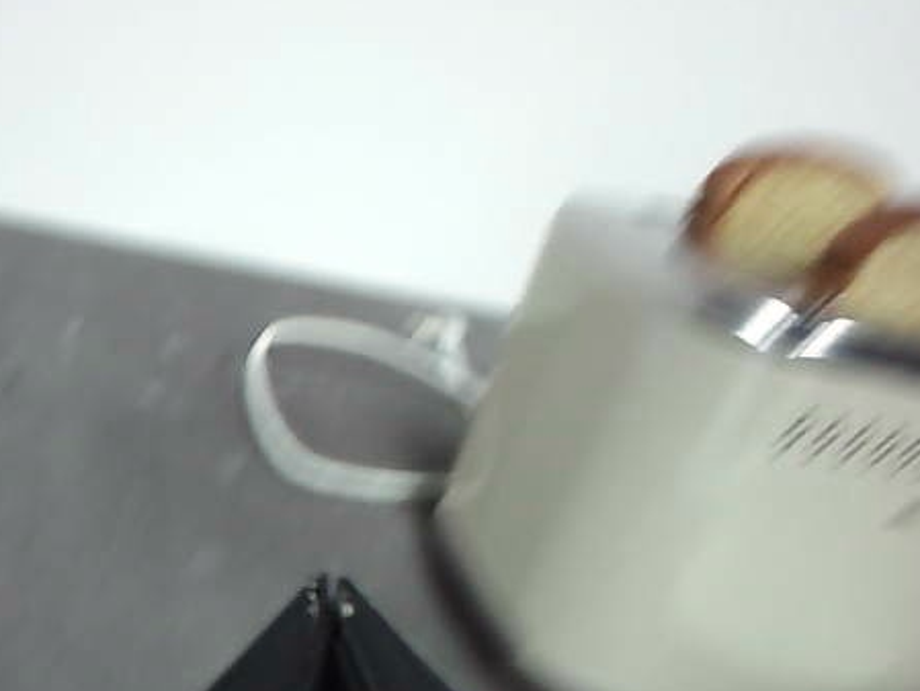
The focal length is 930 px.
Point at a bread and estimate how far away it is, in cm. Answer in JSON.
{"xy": [767, 214], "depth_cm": 40.1}
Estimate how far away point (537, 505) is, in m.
0.38
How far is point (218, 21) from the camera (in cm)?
70.3
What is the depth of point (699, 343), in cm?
31.6
